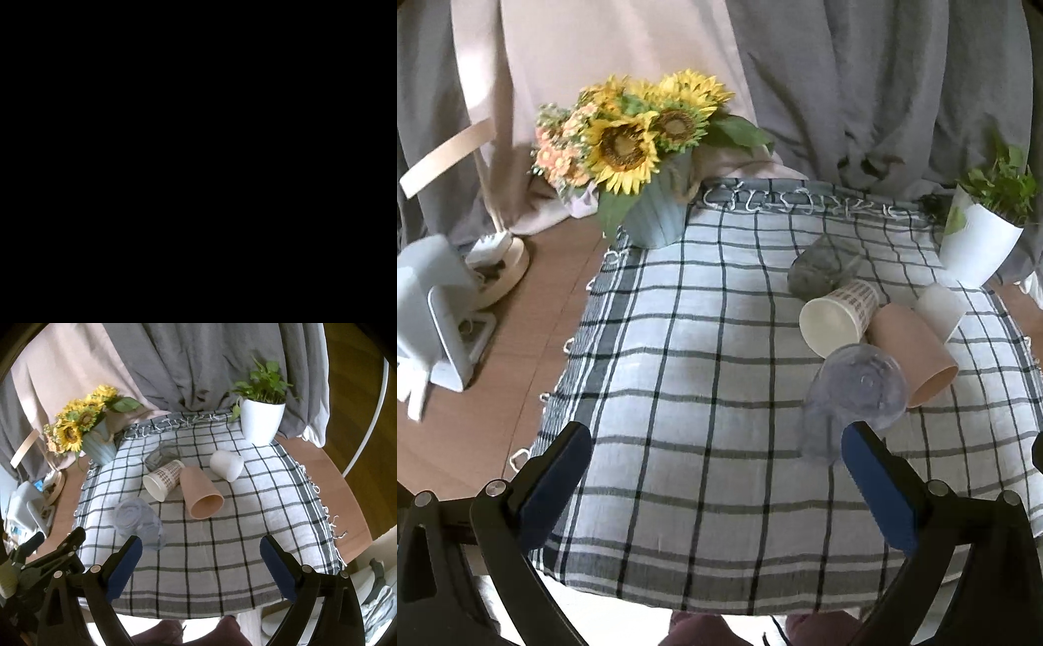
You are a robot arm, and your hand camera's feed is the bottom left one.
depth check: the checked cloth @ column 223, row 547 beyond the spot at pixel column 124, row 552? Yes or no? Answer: yes
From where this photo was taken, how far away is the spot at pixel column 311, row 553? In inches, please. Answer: Its depth is about 10.0 in.
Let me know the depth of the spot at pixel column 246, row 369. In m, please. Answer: Estimated at 0.386 m.
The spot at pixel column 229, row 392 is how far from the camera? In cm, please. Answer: That's 47.8 cm.
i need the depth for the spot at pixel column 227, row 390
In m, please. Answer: That's 0.460 m.
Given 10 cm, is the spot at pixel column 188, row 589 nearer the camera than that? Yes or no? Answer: no
